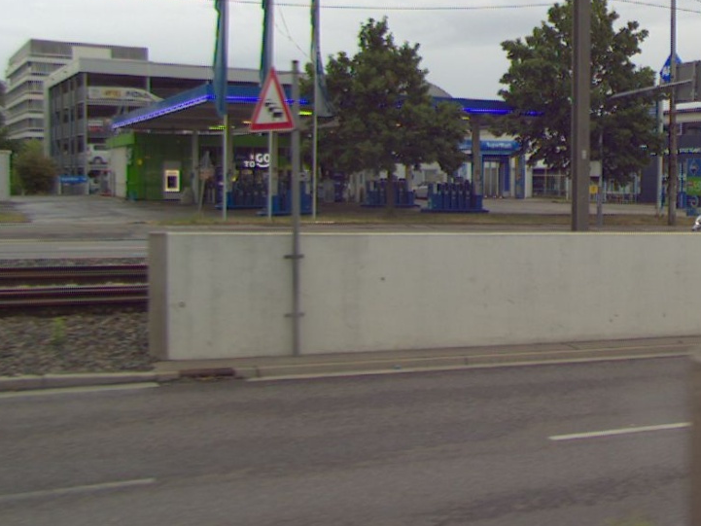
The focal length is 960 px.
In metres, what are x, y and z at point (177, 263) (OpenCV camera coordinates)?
(-1.80, -0.02, 11.12)

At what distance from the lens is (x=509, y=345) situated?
465 inches

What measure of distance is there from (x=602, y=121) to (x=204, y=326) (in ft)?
109

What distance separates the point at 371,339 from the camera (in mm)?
11867

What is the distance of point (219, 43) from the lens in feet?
121

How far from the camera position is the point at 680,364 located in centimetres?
1042

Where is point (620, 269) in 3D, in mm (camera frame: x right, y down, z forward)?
(3752, 119, 13001)

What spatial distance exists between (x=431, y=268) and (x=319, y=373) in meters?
1.83

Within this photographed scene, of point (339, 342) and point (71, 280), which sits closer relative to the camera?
point (339, 342)

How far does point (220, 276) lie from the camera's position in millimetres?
11266

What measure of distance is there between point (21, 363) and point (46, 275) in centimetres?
528

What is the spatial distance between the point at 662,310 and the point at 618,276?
92 centimetres

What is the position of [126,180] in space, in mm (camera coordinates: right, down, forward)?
(-14973, -5607, 71508)

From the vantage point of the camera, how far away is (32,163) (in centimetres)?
8726

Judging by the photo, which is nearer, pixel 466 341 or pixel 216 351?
pixel 216 351

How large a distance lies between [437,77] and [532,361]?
3527cm

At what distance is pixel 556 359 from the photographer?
36.0 ft

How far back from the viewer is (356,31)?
39.0 m

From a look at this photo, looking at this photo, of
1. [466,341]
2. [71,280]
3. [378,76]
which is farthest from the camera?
[378,76]

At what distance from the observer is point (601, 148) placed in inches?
1659

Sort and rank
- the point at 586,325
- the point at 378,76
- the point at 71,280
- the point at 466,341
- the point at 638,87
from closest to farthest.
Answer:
1. the point at 466,341
2. the point at 586,325
3. the point at 71,280
4. the point at 378,76
5. the point at 638,87

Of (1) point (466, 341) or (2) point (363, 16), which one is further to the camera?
(2) point (363, 16)

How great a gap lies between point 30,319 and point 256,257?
8.19 feet
